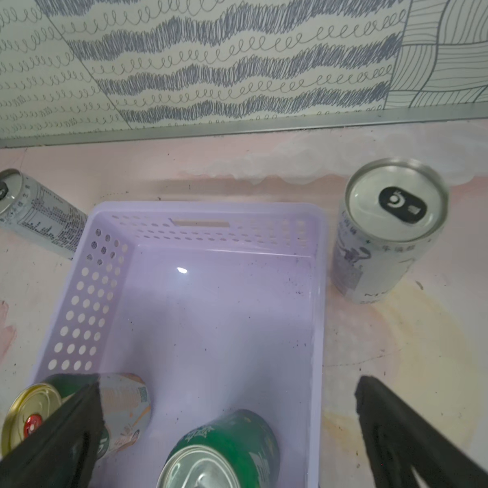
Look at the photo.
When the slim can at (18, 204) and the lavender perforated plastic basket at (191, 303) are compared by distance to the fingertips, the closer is the lavender perforated plastic basket.
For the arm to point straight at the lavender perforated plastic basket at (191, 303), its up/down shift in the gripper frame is 0.120 m down.
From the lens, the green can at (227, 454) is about 0.162 m away.
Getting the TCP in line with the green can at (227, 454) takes 0.001 m to the left and 0.092 m down.
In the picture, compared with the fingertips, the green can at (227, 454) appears lower.
